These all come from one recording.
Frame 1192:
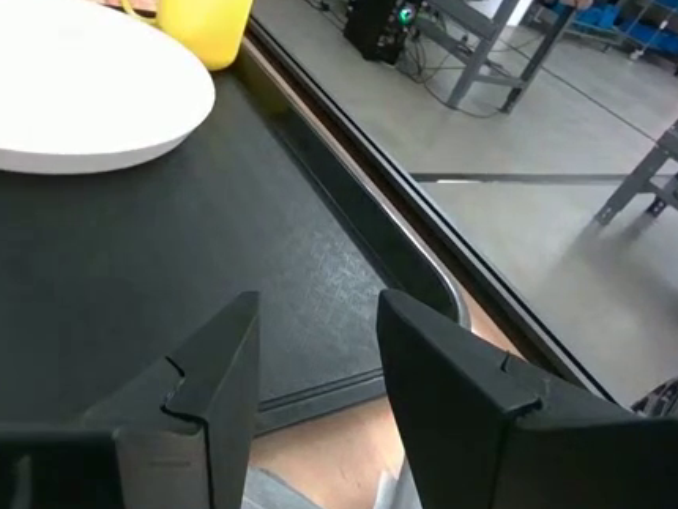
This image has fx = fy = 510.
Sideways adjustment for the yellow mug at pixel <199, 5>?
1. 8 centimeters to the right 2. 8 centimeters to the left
2.
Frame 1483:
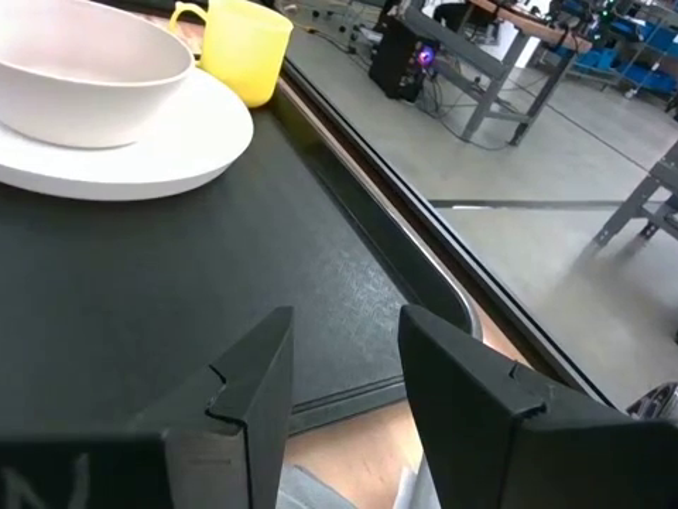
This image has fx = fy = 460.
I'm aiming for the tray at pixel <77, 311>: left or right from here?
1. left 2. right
1.
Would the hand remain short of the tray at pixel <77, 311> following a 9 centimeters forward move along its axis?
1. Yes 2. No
1.
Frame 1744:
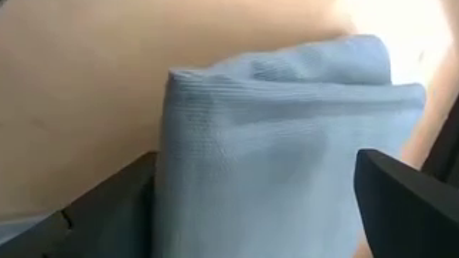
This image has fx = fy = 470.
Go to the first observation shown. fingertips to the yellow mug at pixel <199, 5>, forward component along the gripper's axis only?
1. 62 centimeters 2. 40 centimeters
2.
